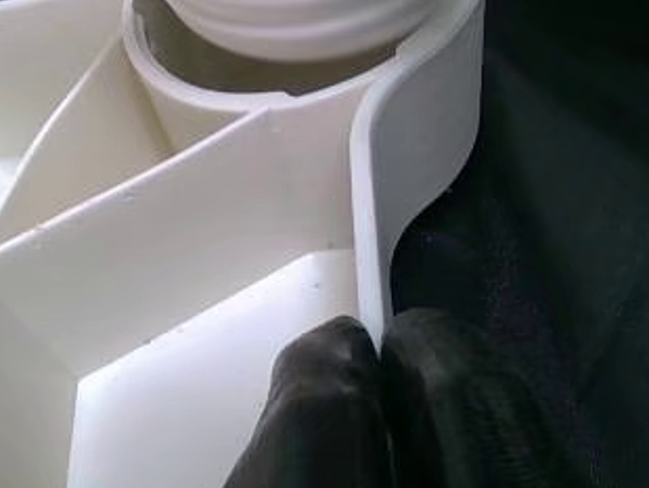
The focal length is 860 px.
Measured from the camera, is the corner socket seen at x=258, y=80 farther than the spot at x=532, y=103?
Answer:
no
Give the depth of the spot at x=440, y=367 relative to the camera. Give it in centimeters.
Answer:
Estimated at 7.4 centimeters.
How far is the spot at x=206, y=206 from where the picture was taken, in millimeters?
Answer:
I'd estimate 137 millimeters.
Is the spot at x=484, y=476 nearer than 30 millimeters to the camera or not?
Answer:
no
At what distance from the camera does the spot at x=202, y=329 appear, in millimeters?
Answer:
Estimated at 152 millimeters.
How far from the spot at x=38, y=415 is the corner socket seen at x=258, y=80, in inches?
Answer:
Just about 2.6 inches.
